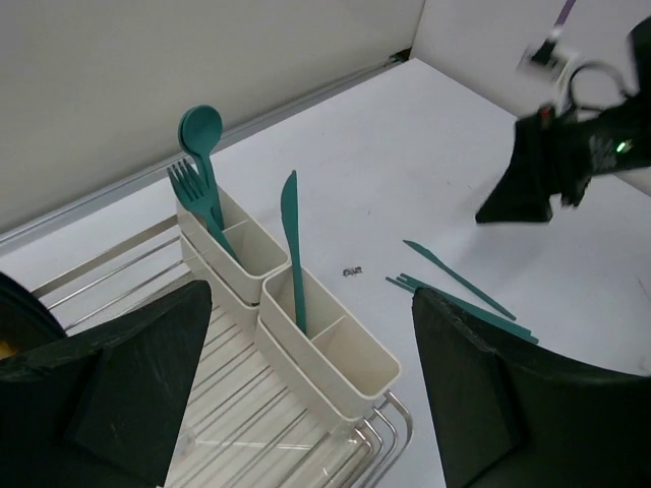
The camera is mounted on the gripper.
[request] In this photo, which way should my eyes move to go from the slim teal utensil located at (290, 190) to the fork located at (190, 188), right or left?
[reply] left
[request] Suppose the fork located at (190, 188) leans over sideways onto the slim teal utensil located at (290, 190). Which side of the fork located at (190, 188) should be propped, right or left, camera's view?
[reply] right
